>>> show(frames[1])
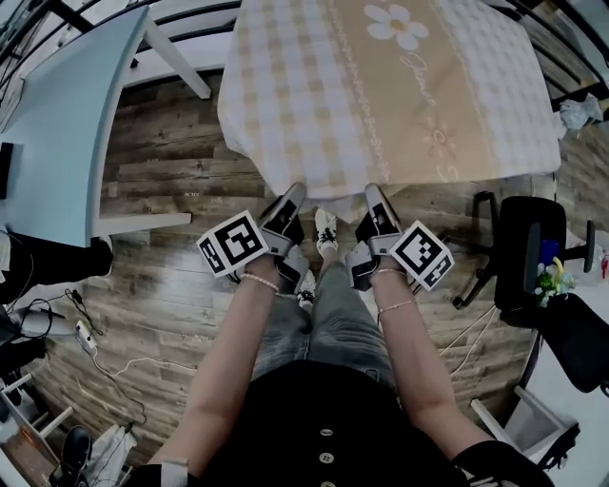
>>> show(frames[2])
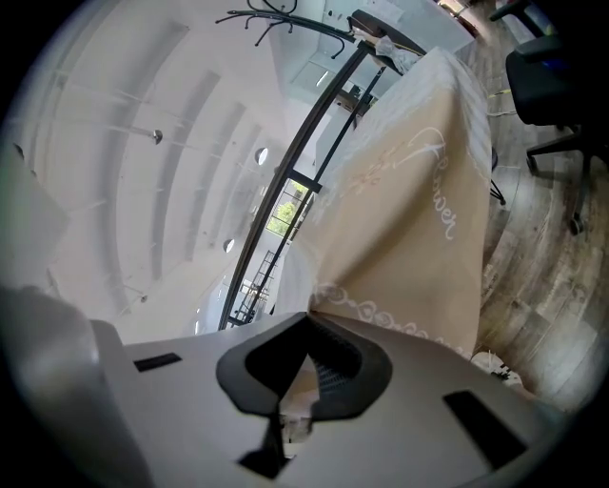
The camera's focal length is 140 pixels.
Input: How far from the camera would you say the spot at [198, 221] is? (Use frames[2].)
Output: About 3.84m.
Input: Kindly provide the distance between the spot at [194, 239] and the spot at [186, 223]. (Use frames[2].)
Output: About 0.71m.
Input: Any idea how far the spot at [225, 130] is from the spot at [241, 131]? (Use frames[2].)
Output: About 0.64m.
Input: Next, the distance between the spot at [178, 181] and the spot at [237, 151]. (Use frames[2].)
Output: About 2.09m.
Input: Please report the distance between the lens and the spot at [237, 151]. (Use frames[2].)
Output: About 3.82m.
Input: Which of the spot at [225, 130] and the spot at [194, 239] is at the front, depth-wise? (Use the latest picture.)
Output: The spot at [225, 130].
